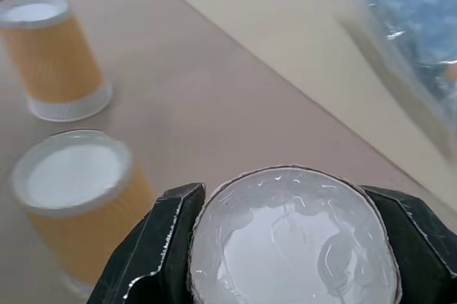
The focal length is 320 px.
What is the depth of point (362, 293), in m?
0.075
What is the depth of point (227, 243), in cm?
8.4
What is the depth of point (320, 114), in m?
0.334
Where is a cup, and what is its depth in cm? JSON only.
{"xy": [66, 86], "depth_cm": 26.6}
